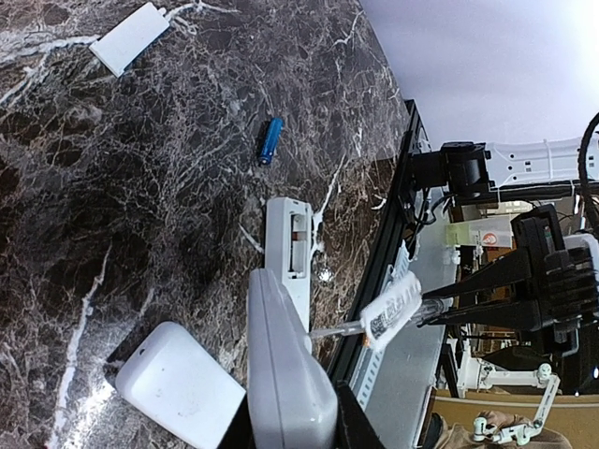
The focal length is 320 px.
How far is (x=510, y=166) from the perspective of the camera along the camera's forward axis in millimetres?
402

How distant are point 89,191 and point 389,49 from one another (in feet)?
2.086

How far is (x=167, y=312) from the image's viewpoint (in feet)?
0.578

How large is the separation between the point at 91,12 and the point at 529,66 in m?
0.710

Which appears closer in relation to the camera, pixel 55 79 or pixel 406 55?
pixel 55 79

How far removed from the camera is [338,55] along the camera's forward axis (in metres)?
0.374

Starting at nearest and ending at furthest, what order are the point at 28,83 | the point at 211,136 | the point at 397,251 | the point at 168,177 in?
the point at 28,83, the point at 168,177, the point at 211,136, the point at 397,251

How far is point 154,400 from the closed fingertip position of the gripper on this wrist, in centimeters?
10.0

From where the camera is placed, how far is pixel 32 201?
119mm

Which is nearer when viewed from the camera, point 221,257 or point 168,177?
point 168,177

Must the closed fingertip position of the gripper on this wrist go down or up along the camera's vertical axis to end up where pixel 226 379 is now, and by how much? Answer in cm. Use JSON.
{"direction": "down", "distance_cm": 4.3}

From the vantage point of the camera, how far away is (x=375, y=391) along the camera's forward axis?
395 mm

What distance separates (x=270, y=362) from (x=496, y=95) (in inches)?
28.29

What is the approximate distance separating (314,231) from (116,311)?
19.5cm

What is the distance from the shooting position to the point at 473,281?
0.607 ft

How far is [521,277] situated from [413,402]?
508 mm

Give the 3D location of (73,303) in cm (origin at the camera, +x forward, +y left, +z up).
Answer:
(13.2, 10.9, -3.9)

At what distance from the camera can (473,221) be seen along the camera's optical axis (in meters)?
0.747

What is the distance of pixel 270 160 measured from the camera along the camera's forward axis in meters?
0.243

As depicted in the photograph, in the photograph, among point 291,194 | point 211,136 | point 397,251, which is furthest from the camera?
point 397,251

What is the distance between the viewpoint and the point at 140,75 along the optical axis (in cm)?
16.7

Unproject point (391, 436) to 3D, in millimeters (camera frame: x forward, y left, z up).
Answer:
(451, -172, -361)

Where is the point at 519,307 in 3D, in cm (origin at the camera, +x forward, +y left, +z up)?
(16.1, -14.3, -5.1)

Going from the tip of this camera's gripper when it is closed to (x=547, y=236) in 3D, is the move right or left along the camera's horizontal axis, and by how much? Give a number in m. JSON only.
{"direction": "right", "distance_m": 0.161}

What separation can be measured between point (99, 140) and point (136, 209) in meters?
0.044

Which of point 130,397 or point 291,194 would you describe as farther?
point 291,194

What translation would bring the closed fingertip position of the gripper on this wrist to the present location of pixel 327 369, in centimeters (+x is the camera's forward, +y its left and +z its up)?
(21.6, -3.4, -9.3)
